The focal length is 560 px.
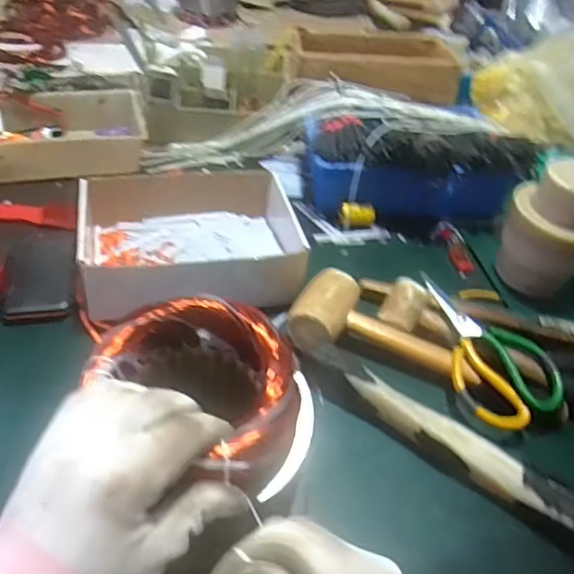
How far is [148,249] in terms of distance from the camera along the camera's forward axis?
2.239 feet

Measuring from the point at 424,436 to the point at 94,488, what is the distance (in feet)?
1.10

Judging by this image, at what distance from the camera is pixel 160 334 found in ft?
1.29

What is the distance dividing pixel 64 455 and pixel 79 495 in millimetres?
23

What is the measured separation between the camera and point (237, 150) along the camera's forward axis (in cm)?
93.4

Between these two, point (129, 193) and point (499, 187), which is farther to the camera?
point (499, 187)

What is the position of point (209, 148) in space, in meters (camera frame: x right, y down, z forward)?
(-0.128, -0.229, 0.928)

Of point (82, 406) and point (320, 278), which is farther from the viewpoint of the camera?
point (320, 278)

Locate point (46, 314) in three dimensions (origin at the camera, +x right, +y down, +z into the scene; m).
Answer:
(-0.259, 0.030, 0.604)

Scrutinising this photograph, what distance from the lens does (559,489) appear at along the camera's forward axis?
47.3 centimetres

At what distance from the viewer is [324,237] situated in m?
0.78

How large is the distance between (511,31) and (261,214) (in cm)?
97.1

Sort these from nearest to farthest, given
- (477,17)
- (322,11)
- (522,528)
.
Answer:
1. (522,528)
2. (477,17)
3. (322,11)

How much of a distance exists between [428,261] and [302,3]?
1.26 m

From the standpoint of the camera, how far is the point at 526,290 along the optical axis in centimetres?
73.4

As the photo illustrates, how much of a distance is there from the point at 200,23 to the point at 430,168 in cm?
93.7

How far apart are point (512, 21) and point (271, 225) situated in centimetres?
100.3

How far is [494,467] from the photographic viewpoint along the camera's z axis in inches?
19.16

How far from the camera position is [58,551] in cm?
25.4

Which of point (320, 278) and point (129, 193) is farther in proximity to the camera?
point (129, 193)

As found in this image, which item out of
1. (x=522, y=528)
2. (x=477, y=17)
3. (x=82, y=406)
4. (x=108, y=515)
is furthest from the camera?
(x=477, y=17)

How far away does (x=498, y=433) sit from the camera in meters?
0.56

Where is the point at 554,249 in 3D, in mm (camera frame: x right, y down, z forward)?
(328, -46, 687)
